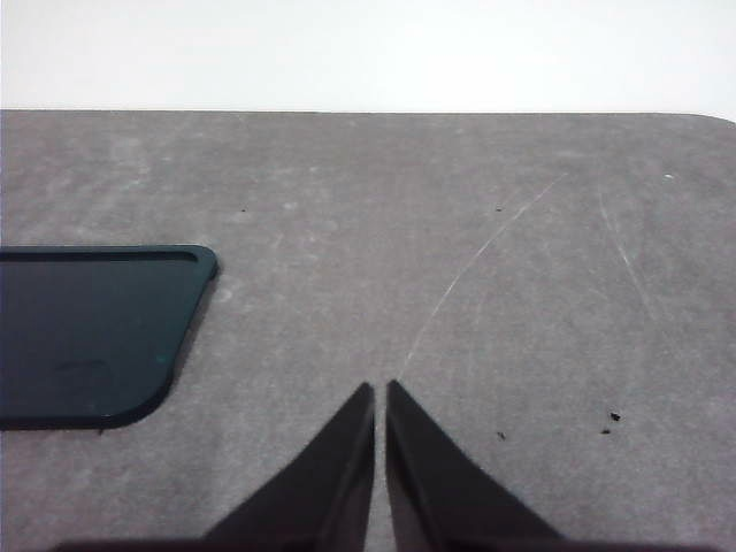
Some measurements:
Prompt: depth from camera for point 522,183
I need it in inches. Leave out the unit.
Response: 20.1

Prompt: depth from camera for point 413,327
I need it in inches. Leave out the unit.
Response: 12.7

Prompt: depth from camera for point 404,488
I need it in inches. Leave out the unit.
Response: 3.7

